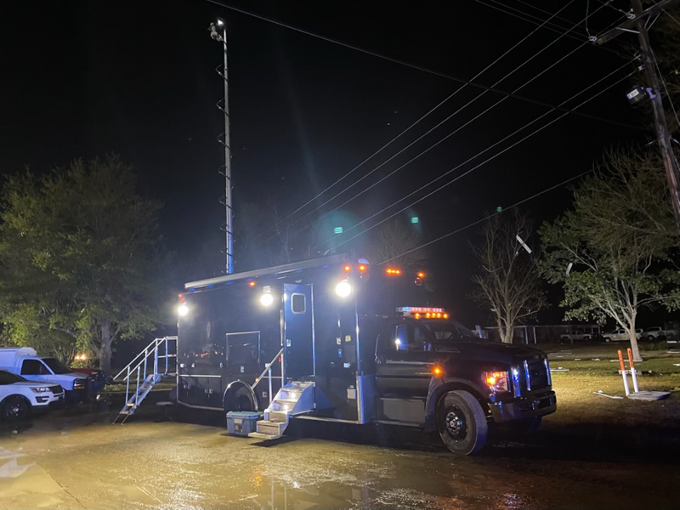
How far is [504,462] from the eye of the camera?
7801 millimetres

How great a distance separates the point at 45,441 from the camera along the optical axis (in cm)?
1099

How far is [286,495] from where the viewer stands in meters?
6.64

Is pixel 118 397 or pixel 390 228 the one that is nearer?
pixel 118 397

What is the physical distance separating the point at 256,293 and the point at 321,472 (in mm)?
4868

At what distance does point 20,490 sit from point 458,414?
6331mm

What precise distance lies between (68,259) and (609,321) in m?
58.4

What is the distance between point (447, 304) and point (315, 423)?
4214 millimetres

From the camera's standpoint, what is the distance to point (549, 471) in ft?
23.7

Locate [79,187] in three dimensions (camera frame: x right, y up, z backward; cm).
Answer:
(-1111, 288, -2300)

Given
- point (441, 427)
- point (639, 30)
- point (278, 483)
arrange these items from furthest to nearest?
point (639, 30) → point (441, 427) → point (278, 483)

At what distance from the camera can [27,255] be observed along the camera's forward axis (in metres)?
23.2

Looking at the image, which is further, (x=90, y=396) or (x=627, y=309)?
(x=627, y=309)

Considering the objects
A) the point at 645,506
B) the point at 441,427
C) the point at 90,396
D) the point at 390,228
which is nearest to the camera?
the point at 645,506

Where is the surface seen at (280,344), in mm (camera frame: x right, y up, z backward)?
(-1231, -1842, -11078)

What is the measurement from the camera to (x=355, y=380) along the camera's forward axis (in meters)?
9.68

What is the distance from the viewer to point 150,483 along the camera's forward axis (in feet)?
24.2

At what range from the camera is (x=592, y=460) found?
303 inches

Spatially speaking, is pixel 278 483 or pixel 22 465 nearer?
pixel 278 483

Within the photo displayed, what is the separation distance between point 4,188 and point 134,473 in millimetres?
20558

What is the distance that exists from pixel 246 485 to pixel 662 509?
4.83m

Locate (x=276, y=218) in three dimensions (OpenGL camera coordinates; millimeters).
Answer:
(-3443, 1964, -29312)

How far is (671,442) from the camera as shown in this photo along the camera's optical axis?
8.38m
